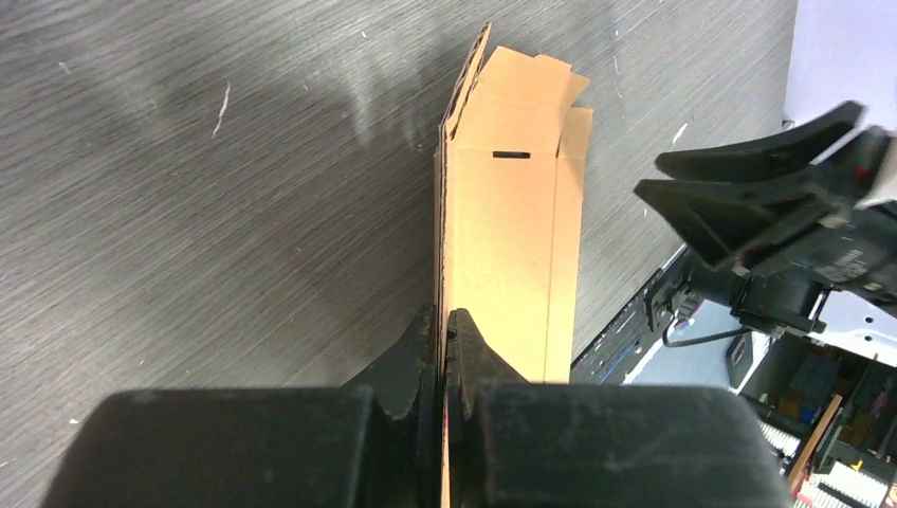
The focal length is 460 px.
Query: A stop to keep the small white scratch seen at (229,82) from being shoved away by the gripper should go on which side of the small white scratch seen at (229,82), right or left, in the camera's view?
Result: left
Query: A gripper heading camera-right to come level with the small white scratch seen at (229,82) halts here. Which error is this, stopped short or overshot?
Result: overshot
